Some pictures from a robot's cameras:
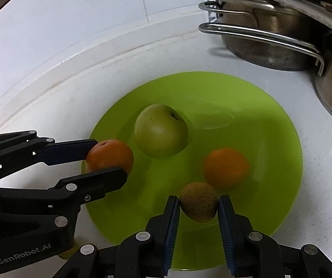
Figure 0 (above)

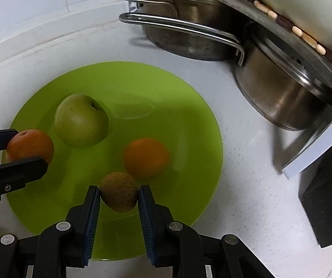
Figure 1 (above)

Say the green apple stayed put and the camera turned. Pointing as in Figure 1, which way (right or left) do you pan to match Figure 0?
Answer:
left
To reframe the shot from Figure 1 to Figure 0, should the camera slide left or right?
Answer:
left
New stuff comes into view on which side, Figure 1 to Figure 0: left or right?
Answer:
left
